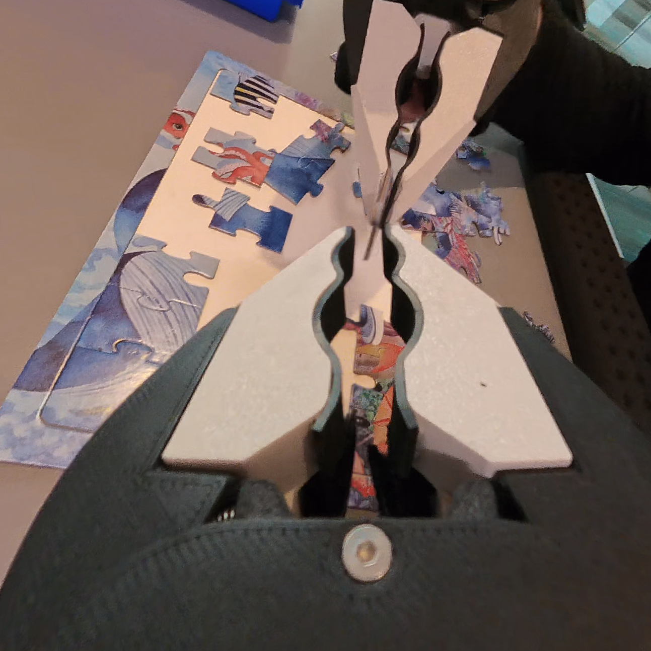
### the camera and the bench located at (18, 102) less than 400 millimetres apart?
yes

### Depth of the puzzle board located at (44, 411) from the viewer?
194 millimetres

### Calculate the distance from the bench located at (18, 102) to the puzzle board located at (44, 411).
178 millimetres

